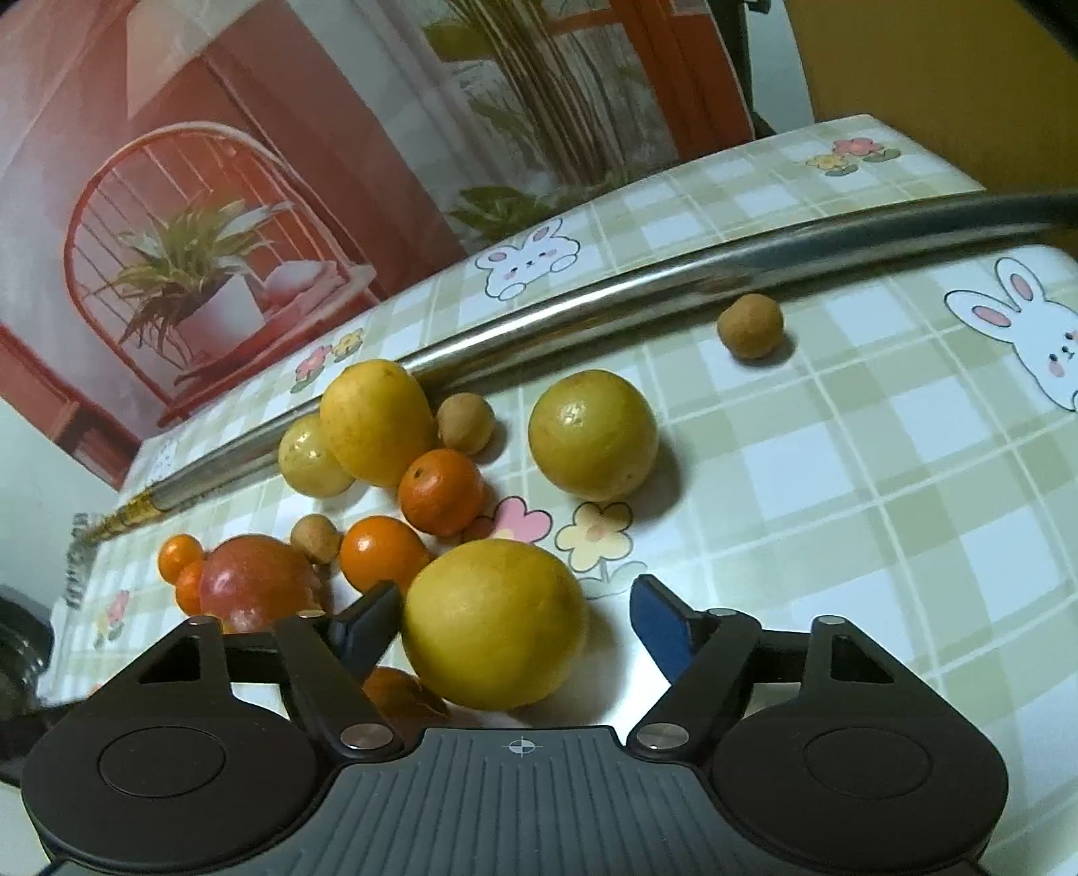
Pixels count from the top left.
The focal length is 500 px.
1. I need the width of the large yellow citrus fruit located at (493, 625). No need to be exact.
Roughly 2 inches.
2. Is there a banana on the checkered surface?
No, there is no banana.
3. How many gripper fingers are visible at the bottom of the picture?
Two fingers
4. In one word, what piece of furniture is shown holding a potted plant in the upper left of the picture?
Chair
